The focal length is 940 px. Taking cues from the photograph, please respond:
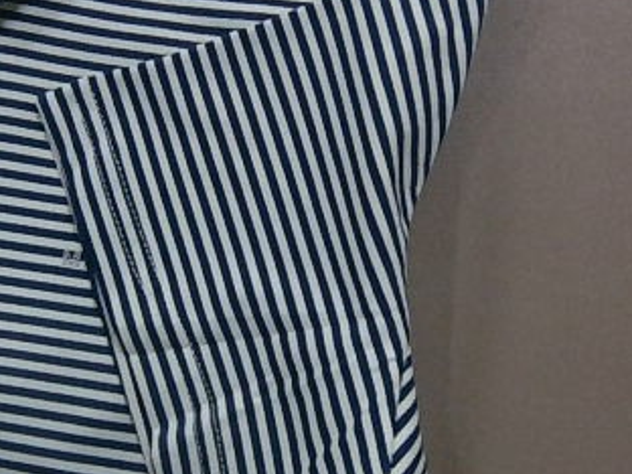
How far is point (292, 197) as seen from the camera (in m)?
0.32

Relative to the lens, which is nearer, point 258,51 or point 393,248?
point 393,248

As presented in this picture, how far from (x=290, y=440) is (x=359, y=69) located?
0.13 metres

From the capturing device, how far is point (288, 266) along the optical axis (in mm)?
316

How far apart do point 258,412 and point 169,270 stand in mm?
57

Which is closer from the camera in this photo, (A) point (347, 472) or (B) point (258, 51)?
(A) point (347, 472)

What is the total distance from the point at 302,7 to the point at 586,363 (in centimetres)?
15.5

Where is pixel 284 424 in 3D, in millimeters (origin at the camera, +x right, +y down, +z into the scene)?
(-10, 62, 307)

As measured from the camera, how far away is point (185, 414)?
312 mm

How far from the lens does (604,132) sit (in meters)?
0.32

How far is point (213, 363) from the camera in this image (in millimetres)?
315

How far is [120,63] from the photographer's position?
0.33m

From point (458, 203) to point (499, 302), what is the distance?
3.6cm

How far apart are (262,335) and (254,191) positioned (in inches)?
1.95

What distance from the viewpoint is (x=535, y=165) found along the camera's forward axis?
32.2 centimetres

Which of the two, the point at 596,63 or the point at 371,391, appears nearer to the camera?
the point at 371,391

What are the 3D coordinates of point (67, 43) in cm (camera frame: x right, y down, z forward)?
(-8.8, -6.9, 33.6)

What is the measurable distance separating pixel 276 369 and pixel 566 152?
0.402 ft

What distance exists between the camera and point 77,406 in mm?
315

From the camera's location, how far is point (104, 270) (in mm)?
319

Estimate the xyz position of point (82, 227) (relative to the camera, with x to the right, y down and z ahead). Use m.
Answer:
(-0.081, -0.003, 0.321)
